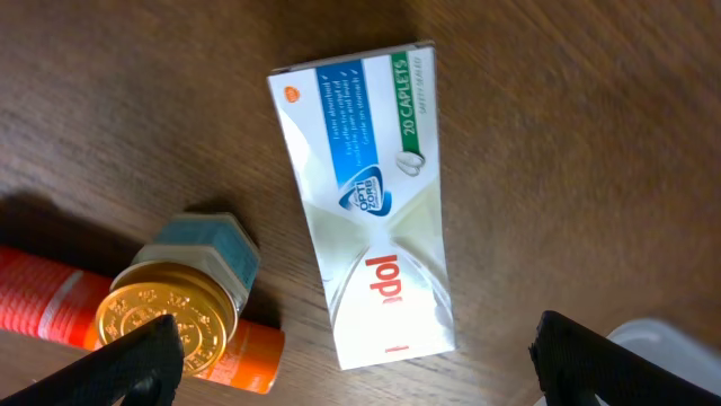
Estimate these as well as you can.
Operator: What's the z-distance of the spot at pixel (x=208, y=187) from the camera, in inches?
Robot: approx. 5.8 in
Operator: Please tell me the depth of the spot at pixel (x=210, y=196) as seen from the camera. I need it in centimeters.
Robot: approx. 14.9 cm
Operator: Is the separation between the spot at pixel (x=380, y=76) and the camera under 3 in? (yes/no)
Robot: no
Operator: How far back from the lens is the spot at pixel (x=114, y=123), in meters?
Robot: approx. 0.135 m
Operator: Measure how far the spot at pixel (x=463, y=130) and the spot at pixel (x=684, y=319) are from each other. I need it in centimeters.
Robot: approx. 16.9 cm
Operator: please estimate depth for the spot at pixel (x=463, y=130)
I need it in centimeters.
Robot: approx. 14.6 cm
